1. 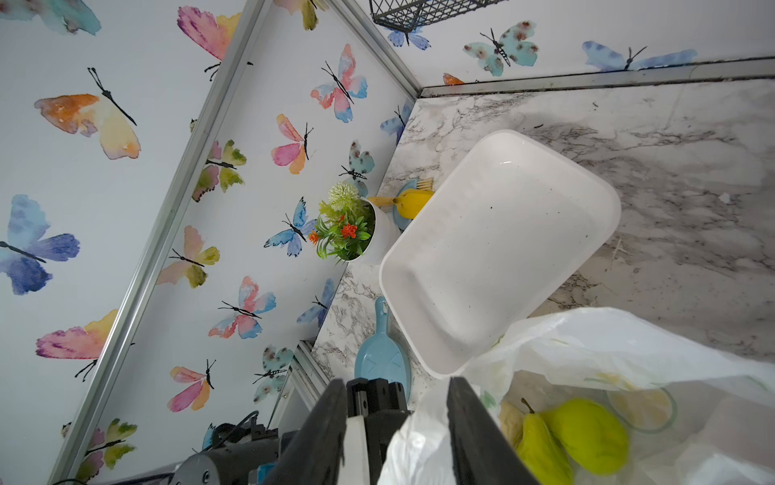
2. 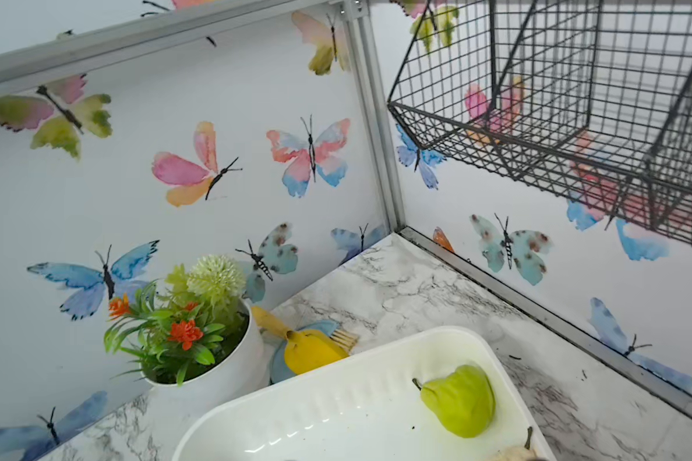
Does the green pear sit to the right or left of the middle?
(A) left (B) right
(B) right
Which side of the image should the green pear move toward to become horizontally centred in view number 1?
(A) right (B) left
(B) left
